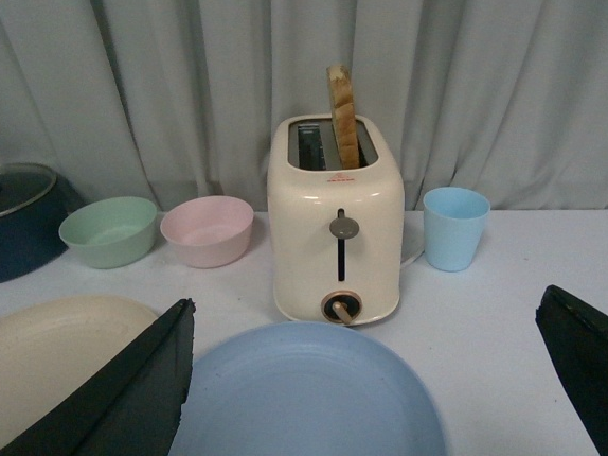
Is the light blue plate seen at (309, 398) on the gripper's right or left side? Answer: For the light blue plate seen at (309, 398), it's left.
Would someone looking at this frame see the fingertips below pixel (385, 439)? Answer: No.
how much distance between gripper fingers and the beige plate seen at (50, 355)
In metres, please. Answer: Around 0.416 m to the beige plate seen at (50, 355).
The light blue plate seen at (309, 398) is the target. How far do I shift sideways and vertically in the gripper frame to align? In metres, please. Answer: To center the light blue plate seen at (309, 398) on the tool axis, the gripper moves 0.013 m left and 0.250 m down.
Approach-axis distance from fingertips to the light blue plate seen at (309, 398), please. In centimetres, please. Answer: Looks like 15.2 cm.
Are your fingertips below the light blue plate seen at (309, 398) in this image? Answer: No.
